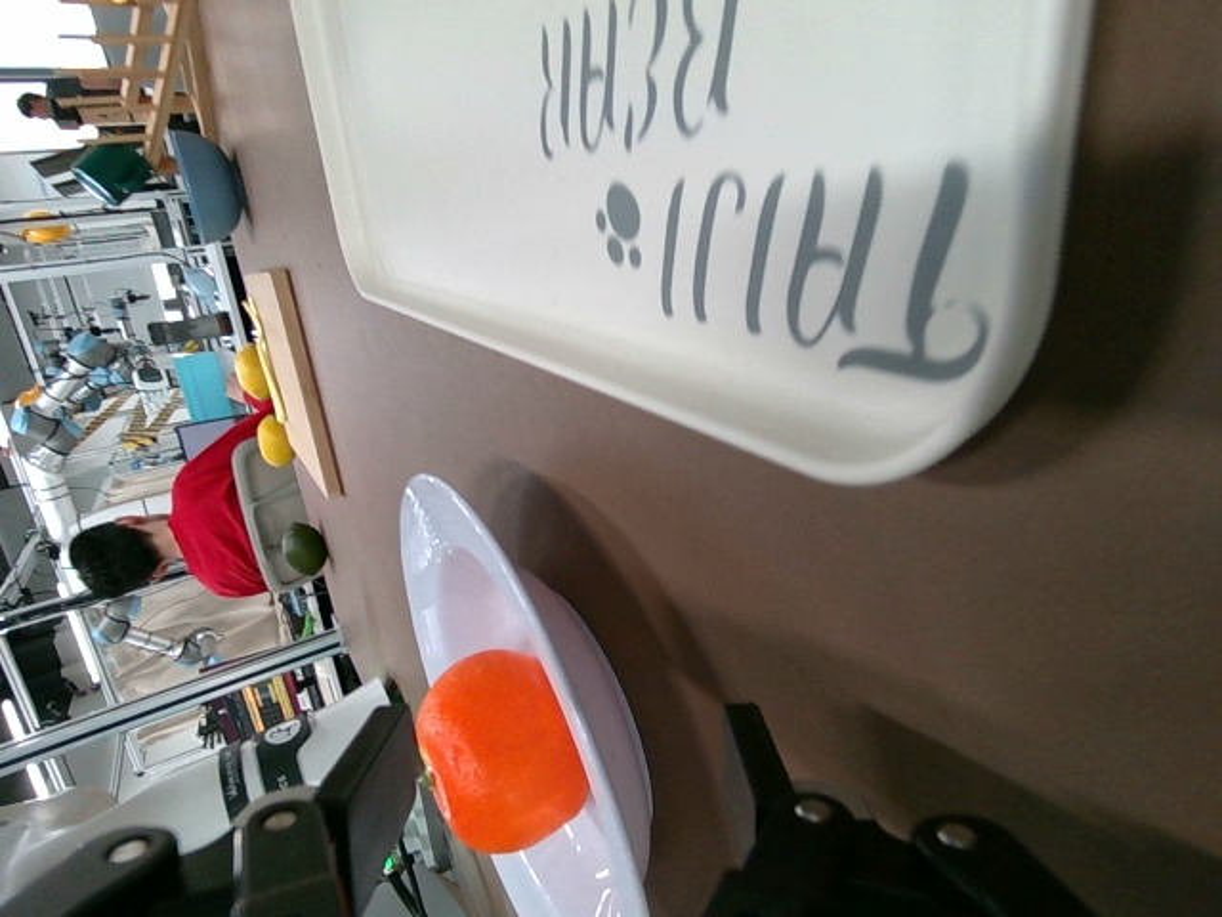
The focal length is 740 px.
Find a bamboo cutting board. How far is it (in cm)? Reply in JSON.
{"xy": [270, 287], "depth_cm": 75.6}
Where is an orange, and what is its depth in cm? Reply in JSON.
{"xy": [493, 736], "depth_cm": 24.9}
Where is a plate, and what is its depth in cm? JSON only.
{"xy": [472, 600], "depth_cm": 32.6}
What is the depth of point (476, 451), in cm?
33.2
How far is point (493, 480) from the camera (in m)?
0.320
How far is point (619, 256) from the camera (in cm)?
17.8
